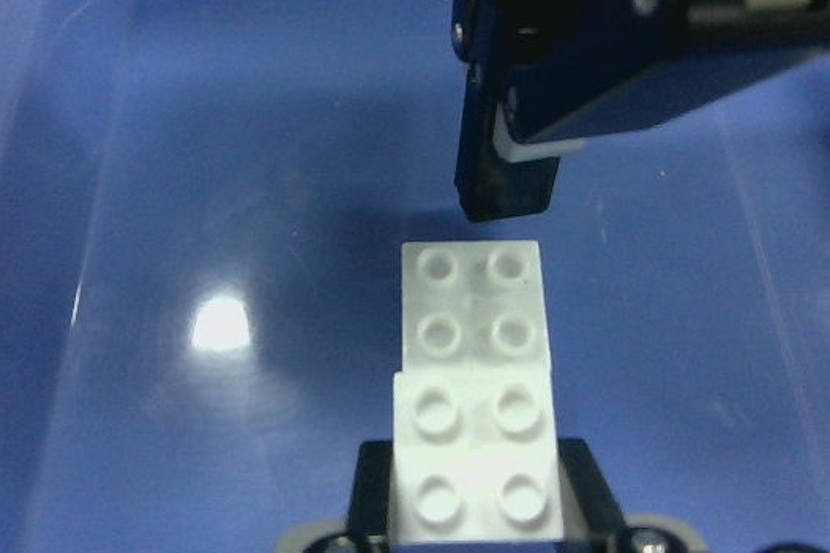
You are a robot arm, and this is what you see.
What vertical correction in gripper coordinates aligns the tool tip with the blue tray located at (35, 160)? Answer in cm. up 7.1
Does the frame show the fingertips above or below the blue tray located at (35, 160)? below
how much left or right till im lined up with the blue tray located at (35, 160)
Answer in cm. left 10.8
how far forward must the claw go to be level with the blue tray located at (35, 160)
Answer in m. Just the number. 0.030
